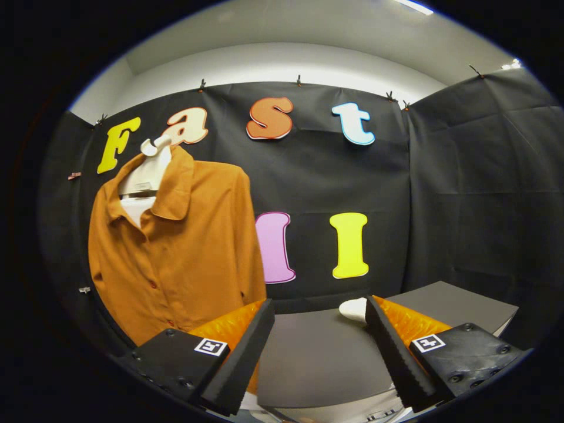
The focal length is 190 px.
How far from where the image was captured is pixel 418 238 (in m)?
0.79

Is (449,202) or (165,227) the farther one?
(449,202)

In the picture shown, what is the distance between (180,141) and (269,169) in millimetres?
426

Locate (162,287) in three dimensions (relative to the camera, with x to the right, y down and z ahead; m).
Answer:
(-0.223, 0.147, 0.269)

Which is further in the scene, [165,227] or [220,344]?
[165,227]

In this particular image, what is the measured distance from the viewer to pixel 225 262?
0.29m

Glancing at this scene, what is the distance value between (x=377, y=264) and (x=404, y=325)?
84.0 cm

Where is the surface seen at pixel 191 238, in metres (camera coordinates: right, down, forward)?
(-0.151, 0.049, 0.291)

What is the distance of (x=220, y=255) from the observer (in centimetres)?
28.9

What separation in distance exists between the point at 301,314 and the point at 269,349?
0.14 meters

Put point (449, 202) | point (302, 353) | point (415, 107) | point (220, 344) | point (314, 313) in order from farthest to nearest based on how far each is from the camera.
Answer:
point (415, 107), point (449, 202), point (314, 313), point (302, 353), point (220, 344)

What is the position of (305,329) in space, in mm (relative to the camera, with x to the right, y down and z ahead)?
(35, 273, 317)

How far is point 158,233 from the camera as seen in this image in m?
0.29

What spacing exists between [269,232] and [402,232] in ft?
2.12

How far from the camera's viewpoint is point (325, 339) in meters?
0.27

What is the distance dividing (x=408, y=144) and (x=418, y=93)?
2.723ft

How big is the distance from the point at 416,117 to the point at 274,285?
1.30 metres

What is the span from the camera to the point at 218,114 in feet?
2.39

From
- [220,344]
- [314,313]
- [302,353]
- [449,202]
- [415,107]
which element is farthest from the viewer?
[415,107]

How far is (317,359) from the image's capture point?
220 mm

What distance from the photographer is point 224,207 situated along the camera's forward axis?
31.1 centimetres

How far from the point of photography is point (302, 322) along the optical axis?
34.4cm

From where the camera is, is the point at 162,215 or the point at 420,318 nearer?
the point at 420,318
